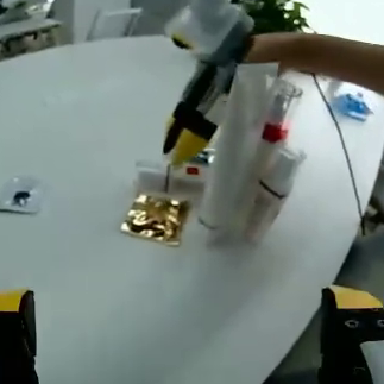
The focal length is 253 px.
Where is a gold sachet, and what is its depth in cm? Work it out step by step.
Location: (155, 219)
Edge pixels: (129, 209), (183, 224)
Span in pixels = √((183 - 129)² + (224 - 209)²) = 56 px
Real span ≈ 6.3 cm
Distance from the camera = focal length · real span / span in pixels = 253 · 6.3 / 56 = 28.5 cm
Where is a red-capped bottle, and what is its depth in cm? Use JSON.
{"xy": [271, 131], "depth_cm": 20.4}
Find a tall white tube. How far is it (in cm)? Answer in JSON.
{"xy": [236, 147], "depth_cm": 17.5}
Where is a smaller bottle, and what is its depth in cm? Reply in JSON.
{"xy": [277, 189], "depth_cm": 20.9}
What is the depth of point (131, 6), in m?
2.657
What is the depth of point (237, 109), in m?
0.155
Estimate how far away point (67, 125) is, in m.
0.409
